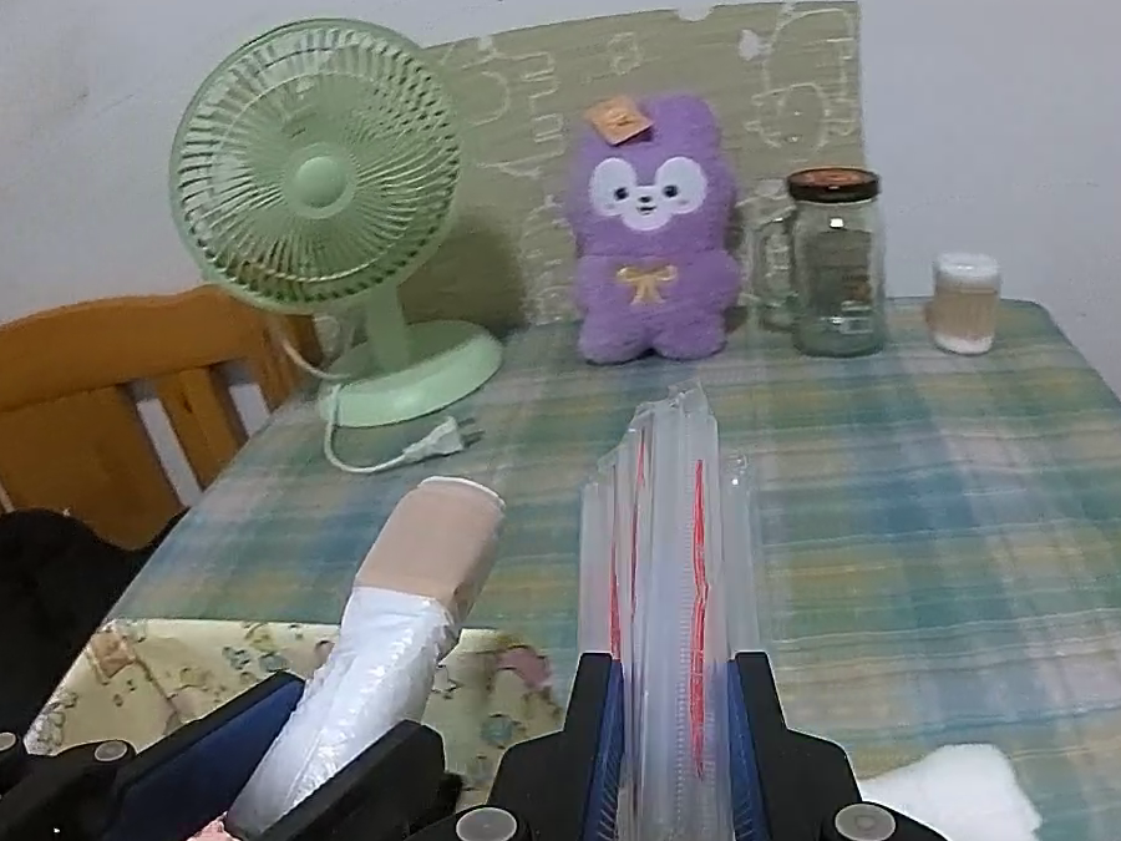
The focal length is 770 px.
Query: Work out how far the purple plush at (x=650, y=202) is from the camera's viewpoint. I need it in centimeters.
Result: 57.7 cm.
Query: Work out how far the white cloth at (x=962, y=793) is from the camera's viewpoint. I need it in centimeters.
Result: 24.5 cm.
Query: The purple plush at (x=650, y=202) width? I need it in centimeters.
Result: 12.5 cm.
